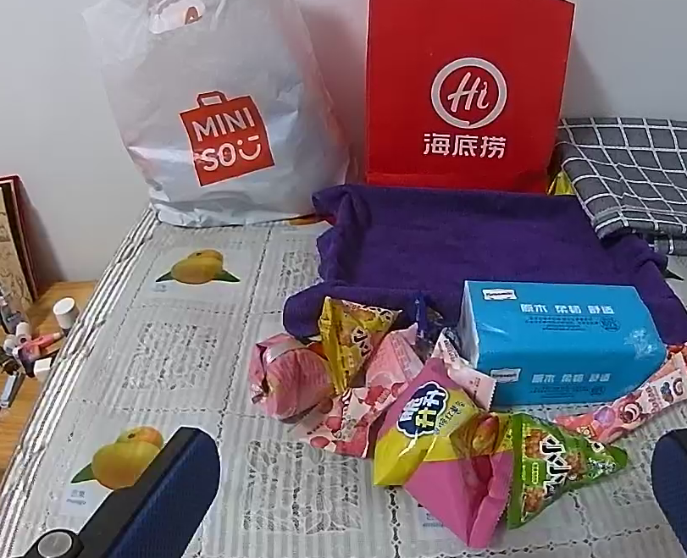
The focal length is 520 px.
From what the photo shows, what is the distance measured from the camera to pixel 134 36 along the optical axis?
0.473 metres

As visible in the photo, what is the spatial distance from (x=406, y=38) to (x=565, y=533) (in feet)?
1.587

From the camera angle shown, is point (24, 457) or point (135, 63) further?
point (135, 63)

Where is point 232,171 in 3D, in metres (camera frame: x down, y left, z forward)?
(-0.118, 0.126, 0.565)

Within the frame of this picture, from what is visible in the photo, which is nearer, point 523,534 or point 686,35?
point 523,534

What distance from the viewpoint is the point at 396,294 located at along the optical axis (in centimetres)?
43.6

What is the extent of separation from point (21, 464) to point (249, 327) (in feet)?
0.783

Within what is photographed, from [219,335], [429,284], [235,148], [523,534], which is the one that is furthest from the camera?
[235,148]

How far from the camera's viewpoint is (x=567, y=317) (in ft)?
1.221

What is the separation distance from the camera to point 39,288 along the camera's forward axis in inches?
32.93

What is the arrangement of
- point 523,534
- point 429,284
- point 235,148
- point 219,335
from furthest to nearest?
point 235,148, point 429,284, point 219,335, point 523,534

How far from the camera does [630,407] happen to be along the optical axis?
1.098 ft

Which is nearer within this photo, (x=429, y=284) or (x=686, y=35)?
(x=429, y=284)

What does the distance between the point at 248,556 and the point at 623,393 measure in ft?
1.002

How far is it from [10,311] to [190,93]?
492mm

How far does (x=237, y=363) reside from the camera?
0.429 metres

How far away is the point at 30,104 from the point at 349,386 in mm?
661

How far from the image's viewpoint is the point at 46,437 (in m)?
0.359

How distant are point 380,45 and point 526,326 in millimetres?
336

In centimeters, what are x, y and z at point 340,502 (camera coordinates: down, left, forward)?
(14.4, 0.6, 31.7)

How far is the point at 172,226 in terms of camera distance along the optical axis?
2.036ft

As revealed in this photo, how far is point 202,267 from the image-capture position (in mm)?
541

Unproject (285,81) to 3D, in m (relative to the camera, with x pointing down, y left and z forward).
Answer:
(-0.202, 0.065, 0.511)
